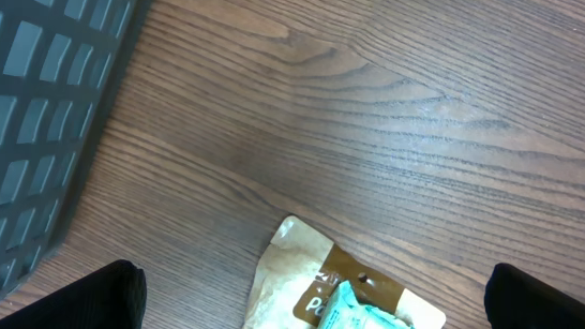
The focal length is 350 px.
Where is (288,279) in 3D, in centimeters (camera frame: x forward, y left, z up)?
(26.2, 0.3, -8.6)

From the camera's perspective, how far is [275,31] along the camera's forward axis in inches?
10.55

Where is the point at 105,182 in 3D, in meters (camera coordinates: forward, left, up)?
(0.290, 0.152, -0.015)

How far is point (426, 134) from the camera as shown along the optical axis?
0.27 m

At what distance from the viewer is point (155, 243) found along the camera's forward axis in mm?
291

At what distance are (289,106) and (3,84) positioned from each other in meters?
0.17

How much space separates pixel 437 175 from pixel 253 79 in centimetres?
16.2

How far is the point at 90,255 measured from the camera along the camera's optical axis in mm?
298

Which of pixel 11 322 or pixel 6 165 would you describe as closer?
pixel 11 322

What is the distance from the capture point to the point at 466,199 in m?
0.27

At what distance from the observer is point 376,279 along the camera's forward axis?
0.27 m

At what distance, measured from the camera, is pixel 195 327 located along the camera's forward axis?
0.30 m

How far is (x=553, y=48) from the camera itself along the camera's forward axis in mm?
253

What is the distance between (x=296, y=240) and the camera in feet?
0.90

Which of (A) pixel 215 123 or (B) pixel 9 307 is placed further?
(B) pixel 9 307

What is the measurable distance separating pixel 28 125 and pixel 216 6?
153 mm

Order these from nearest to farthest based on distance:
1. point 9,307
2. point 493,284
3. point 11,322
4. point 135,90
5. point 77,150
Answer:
1. point 11,322
2. point 493,284
3. point 77,150
4. point 135,90
5. point 9,307

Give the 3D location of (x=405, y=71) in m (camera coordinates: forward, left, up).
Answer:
(0.263, -0.087, 0.072)

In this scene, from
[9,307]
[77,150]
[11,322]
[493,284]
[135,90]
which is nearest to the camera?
[11,322]

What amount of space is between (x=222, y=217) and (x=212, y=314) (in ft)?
0.27

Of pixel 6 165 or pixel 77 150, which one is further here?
pixel 77 150

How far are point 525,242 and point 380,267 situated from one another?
0.12 metres

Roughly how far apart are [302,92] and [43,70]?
16.2 centimetres
